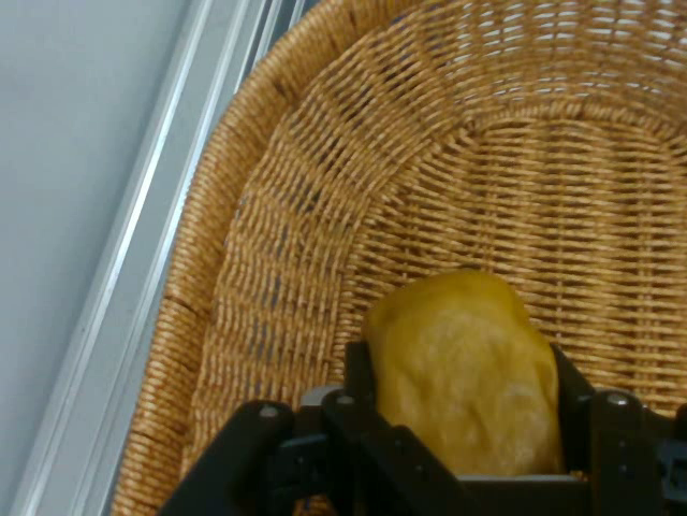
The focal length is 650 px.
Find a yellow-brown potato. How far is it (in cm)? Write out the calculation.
Position in the image: (464, 366)
Edge pixels: (377, 395), (554, 363)
Apparent size = √((554 - 377)² + (395 - 363)²) = 180 px
True size ≈ 4.3 cm
Depth = focal length · true size / apparent size = 650 · 4.3 / 180 = 15.5 cm
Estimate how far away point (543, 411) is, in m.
0.146
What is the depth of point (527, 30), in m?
0.270
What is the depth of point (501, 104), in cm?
28.3
